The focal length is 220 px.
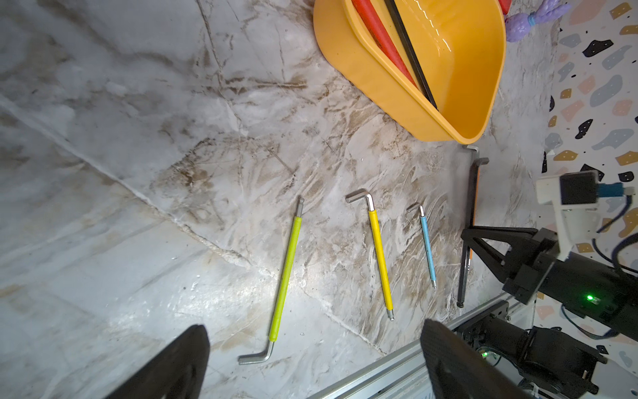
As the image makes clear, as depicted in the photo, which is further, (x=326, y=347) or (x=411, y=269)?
(x=411, y=269)

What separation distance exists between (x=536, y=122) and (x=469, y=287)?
15.32 inches

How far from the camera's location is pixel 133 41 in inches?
6.17

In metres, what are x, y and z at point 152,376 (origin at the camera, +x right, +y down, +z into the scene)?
(-0.049, 0.047, 0.067)

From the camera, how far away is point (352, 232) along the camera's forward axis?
0.273 metres

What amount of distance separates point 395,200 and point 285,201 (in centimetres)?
15.9

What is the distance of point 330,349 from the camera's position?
274 mm

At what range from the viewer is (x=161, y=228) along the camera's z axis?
176mm

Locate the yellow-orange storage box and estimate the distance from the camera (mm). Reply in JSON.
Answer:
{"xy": [379, 79], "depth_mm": 209}

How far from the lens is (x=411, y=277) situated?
33.9cm

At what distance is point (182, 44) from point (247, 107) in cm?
5.9

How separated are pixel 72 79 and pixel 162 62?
2.08 inches

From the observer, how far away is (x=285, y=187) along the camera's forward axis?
22.4 cm

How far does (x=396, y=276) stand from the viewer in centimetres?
32.2

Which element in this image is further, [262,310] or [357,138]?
[357,138]

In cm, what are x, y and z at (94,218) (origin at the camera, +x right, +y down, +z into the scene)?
(-15.4, 0.7, 15.6)

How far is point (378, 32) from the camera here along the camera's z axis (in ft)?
0.788

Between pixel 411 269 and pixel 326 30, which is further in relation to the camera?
pixel 411 269
